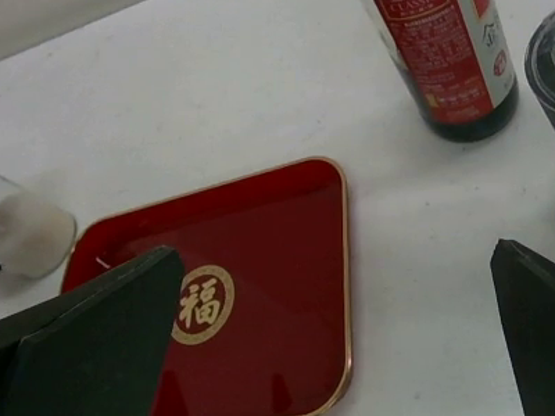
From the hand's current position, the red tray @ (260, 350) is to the left.
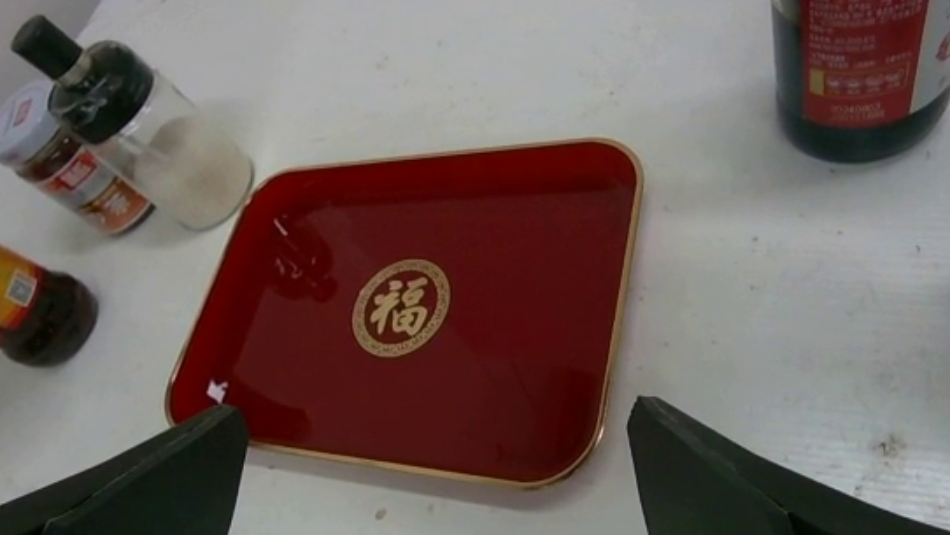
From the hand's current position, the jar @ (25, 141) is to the left.
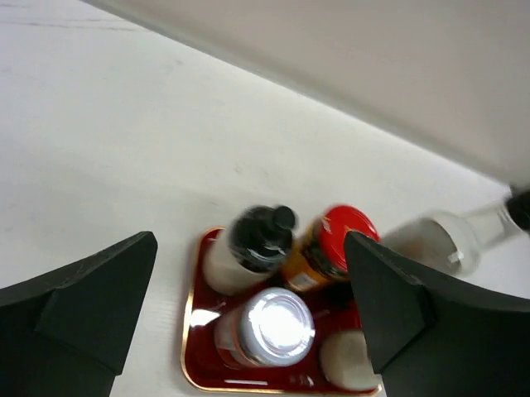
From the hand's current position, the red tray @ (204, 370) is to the left.
